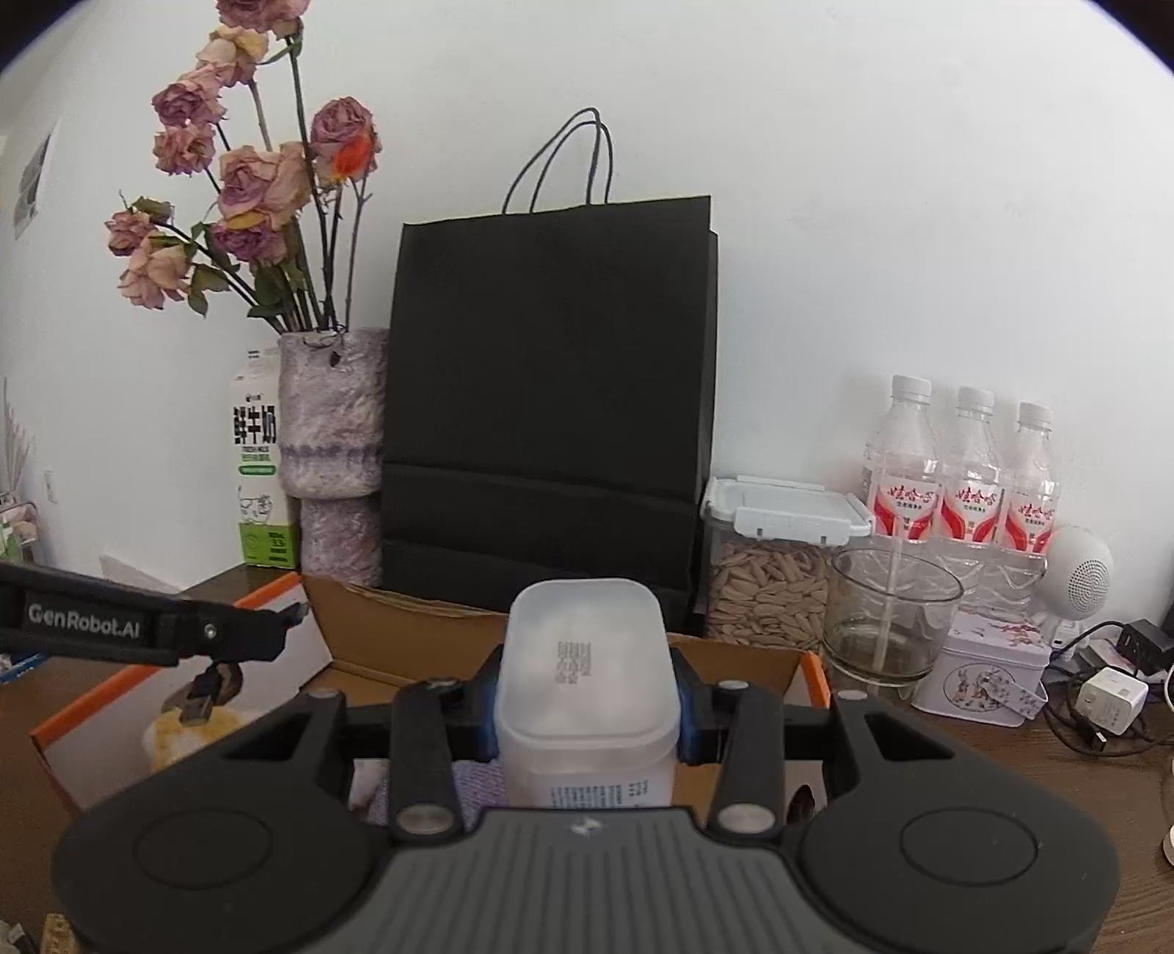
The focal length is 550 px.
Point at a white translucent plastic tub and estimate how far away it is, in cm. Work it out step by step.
Pixel: (588, 661)
Opposite edges: (494, 693), (678, 693)
Apparent size = 678 - 494 = 184 px
True size ≈ 3.6 cm
Depth = focal length * true size / apparent size = 550 * 3.6 / 184 = 10.8 cm
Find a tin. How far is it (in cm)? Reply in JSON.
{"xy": [984, 668], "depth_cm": 29.5}
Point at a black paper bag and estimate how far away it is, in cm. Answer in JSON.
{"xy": [551, 404], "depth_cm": 36.8}
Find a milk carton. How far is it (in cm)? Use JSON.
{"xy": [257, 456], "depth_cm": 48.2}
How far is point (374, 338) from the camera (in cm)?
41.8
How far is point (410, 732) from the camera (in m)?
0.077
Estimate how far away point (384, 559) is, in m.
0.442
